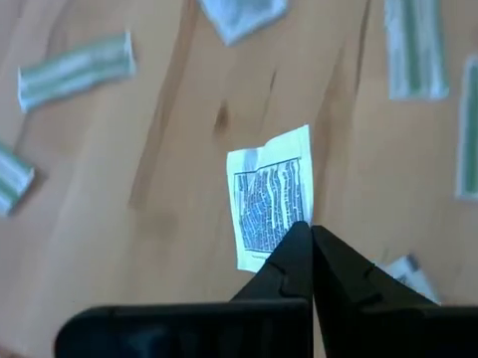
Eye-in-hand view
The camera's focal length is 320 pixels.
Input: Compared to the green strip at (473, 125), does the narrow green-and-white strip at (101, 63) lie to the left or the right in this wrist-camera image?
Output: left
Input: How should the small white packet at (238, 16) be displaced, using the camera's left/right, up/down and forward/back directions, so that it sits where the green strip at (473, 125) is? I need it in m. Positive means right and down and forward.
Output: (0.146, 0.083, -0.035)
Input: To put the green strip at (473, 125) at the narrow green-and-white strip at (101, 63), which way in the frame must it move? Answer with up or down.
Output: up
